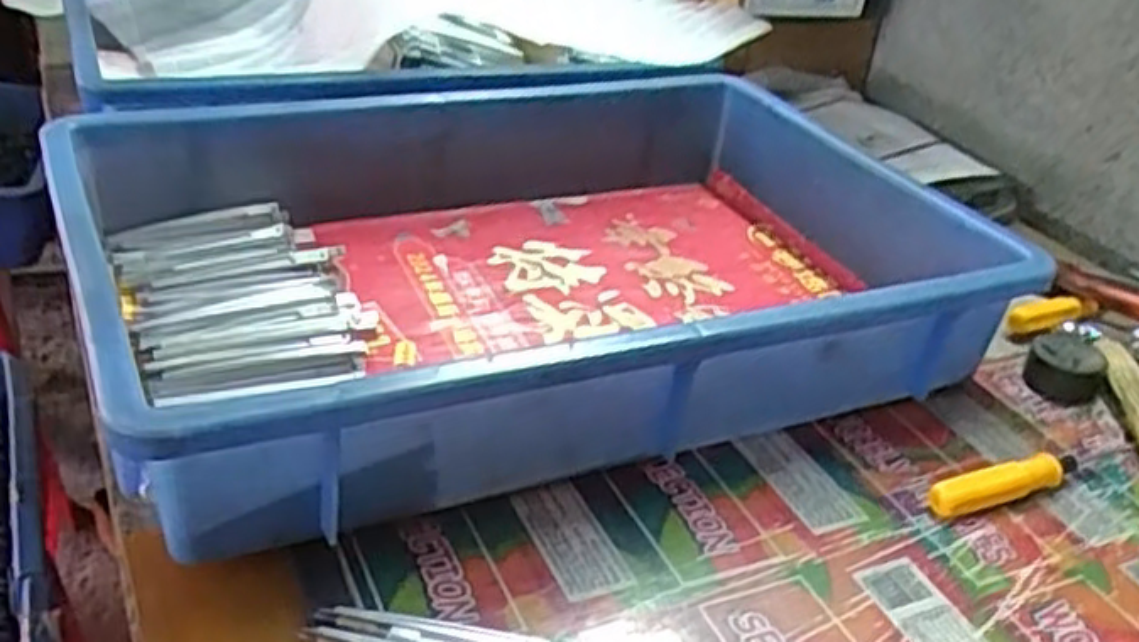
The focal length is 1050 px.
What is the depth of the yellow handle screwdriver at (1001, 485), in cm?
47.4
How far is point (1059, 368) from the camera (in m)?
0.548
